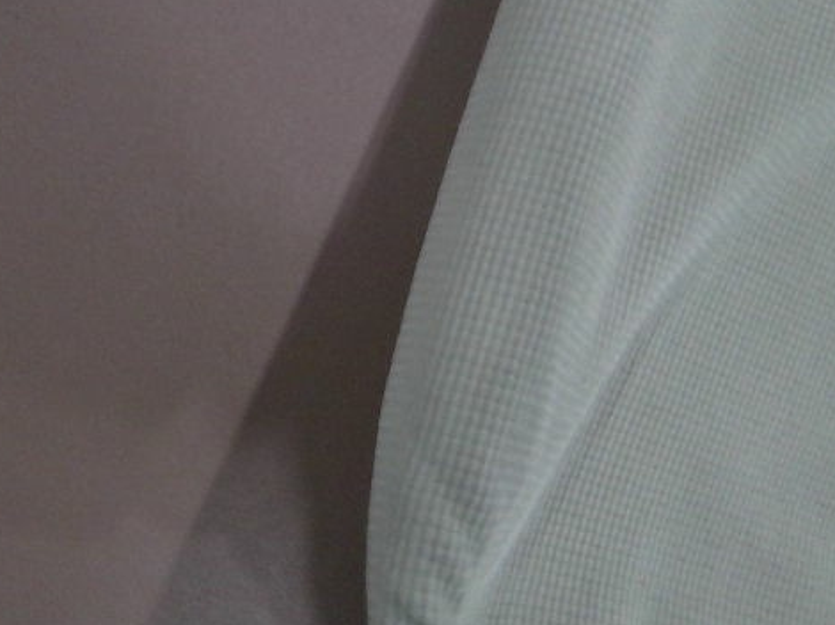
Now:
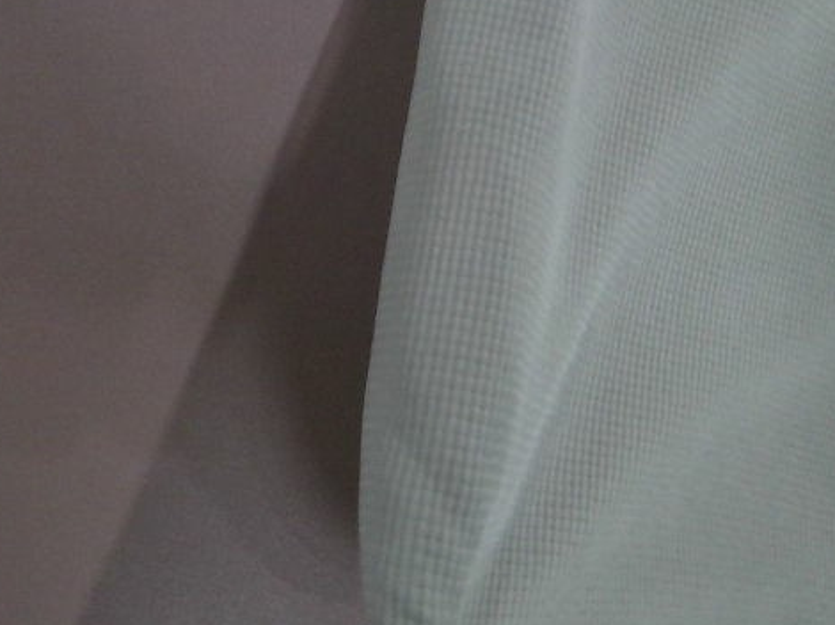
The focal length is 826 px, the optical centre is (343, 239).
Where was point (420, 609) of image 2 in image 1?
moved
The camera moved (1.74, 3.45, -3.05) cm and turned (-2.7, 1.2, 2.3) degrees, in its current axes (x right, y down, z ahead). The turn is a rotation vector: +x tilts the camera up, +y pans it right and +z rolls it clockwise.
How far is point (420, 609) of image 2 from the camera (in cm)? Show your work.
In image 1: it moved, so can't triangulate
Depth ≈ 15.2 cm
